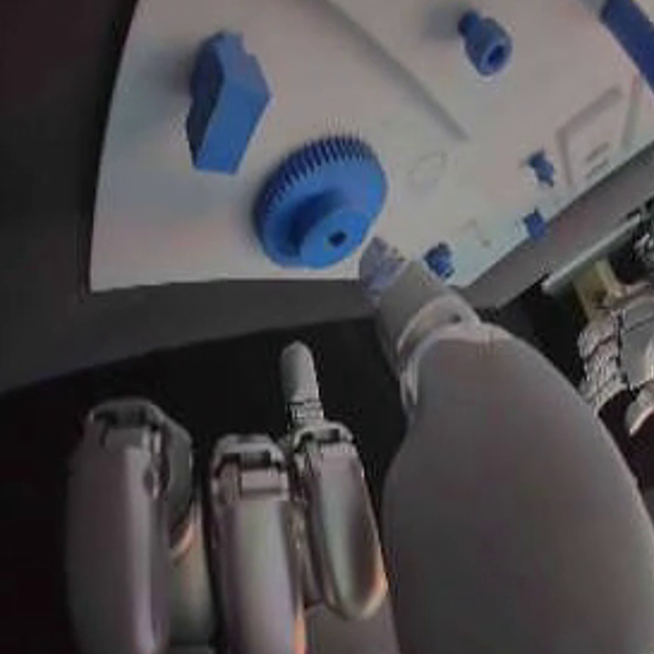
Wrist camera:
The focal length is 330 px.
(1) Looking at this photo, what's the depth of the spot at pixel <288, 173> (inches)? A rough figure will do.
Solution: I'd estimate 5 in.
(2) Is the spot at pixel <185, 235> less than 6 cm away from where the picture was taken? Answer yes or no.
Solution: No
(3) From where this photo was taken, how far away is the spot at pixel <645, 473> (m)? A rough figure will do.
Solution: Around 1.61 m.
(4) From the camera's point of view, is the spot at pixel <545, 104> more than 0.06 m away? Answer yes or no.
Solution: Yes
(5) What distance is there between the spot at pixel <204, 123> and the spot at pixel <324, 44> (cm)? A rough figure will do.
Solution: Roughly 5 cm in a straight line.
